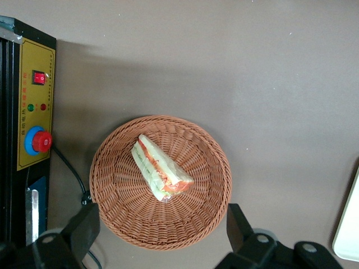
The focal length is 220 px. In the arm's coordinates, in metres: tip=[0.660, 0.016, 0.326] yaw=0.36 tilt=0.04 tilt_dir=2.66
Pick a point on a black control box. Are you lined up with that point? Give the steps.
Black control box: pixel (34, 112)
Going straight down, the gripper lands at: (178, 142)
Gap right in the picture ≈ -0.266 m
Gap up in the picture ≈ 0.069 m
Picture right, in the arm's axes = (cos(yaw), sin(yaw)) = (cos(0.36), sin(0.36)) = (0.936, 0.352)
Picture up, in the arm's axes = (-sin(yaw), cos(yaw)) = (-0.352, 0.936)
Move = gap right * picture right + gap up * picture up = -0.266 * (0.936, 0.352) + 0.069 * (-0.352, 0.936) = (-0.273, -0.029) m
New position = tip + move = (0.660, 0.016) + (-0.273, -0.029) = (0.387, -0.013) m
Length of the move = sqrt((-0.273)^2 + (-0.029)^2) = 0.275 m
Lined up (within 0.02 m)? 0.275 >= 0.02, so no
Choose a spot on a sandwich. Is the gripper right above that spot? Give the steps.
Sandwich: pixel (160, 168)
Going straight down, the gripper lands at: (178, 142)
Gap right in the picture ≈ -0.030 m
Gap up in the picture ≈ -0.032 m
Picture right, in the arm's axes = (cos(yaw), sin(yaw)) = (cos(0.36), sin(0.36)) = (0.936, 0.352)
Picture up, in the arm's axes = (-sin(yaw), cos(yaw)) = (-0.352, 0.936)
Move = gap right * picture right + gap up * picture up = -0.030 * (0.936, 0.352) + (-0.032) * (-0.352, 0.936) = (-0.017, -0.041) m
New position = tip + move = (0.660, 0.016) + (-0.017, -0.041) = (0.643, -0.025) m
Length of the move = sqrt((-0.017)^2 + (-0.041)^2) = 0.044 m
Lined up (within 0.02 m)? 0.044 >= 0.02, so no
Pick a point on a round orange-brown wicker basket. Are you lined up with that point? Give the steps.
Round orange-brown wicker basket: pixel (124, 218)
Going straight down, the gripper lands at: (178, 142)
Gap right in the picture ≈ -0.123 m
Gap up in the picture ≈ -0.171 m
Picture right, in the arm's axes = (cos(yaw), sin(yaw)) = (cos(0.36), sin(0.36)) = (0.936, 0.352)
Picture up, in the arm's axes = (-sin(yaw), cos(yaw)) = (-0.352, 0.936)
Move = gap right * picture right + gap up * picture up = -0.123 * (0.936, 0.352) + (-0.171) * (-0.352, 0.936) = (-0.055, -0.203) m
New position = tip + move = (0.660, 0.016) + (-0.055, -0.203) = (0.605, -0.187) m
Length of the move = sqrt((-0.055)^2 + (-0.203)^2) = 0.210 m
Lined up (within 0.02 m)? 0.210 >= 0.02, so no
